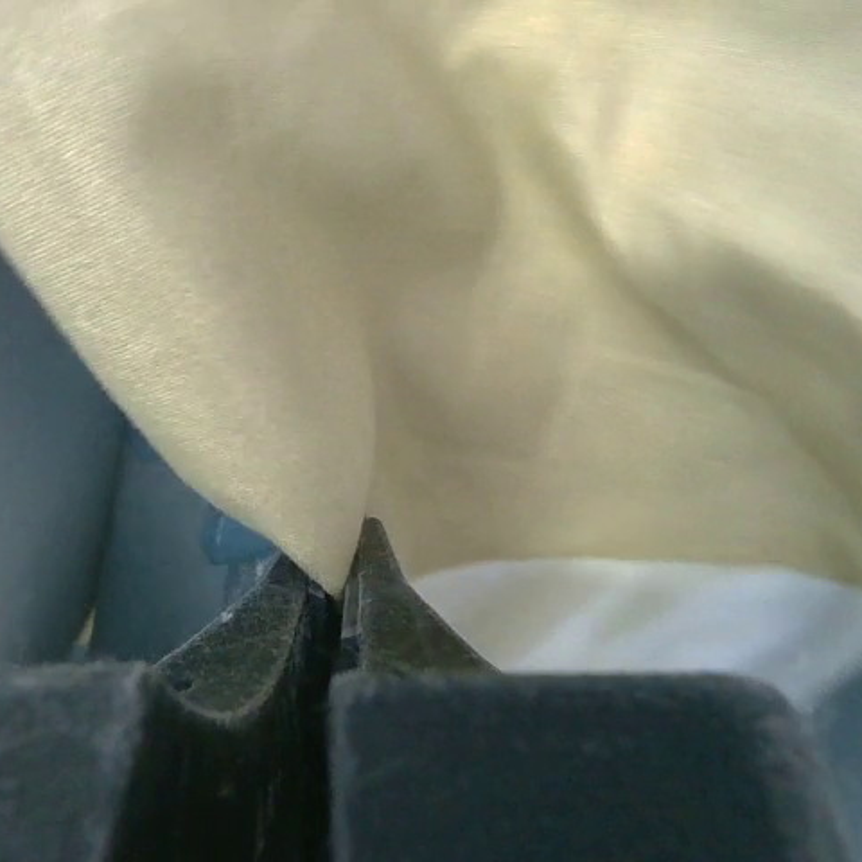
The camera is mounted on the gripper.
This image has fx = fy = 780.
Sideways, where's the tan pillowcase cloth at column 509, row 324 compared to the fingertips? Give it in centimeters. Format: JSON Count right as positive. -> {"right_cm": 3.6}
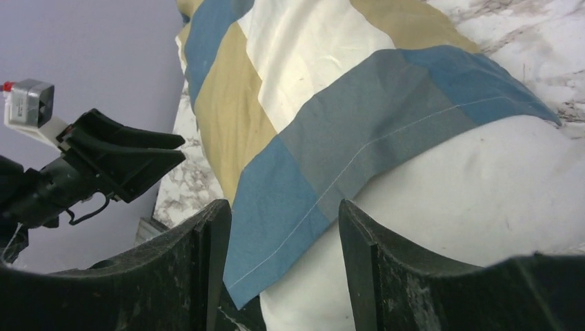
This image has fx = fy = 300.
Sideways, where's the pillow at column 477, row 207 compared to the fingertips? Give it in centimeters. Format: JSON Positive means right. -> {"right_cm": 13.2}
